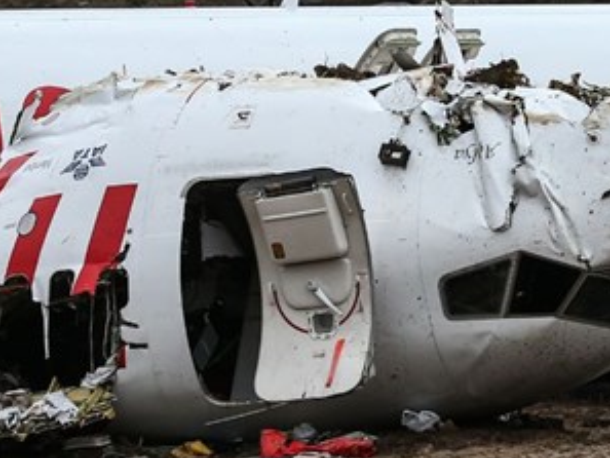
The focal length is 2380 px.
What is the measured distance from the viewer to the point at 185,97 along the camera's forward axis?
18643mm

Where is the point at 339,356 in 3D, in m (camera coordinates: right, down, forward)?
(0.25, 0.92, 17.16)

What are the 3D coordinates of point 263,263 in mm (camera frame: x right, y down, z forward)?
(-303, 258, 17633)

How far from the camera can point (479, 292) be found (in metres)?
17.4

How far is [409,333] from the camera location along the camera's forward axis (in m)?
17.4

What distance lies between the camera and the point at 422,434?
692 inches

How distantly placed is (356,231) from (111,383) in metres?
2.11

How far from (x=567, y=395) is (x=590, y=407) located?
1.63ft

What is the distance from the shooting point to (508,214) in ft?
57.5

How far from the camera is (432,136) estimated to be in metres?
18.0

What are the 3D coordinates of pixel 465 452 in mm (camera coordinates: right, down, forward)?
(1111, 1552, 16478)

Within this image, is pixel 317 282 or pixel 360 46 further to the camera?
pixel 360 46

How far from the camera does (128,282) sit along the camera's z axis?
687 inches

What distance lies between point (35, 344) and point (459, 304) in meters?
3.37

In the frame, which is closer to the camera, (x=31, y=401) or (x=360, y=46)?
(x=31, y=401)

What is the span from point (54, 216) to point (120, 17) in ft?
16.0

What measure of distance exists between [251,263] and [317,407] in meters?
1.47

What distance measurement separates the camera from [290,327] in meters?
17.5

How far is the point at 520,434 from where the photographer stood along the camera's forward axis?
17737 mm

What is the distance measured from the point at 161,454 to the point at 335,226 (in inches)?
82.9
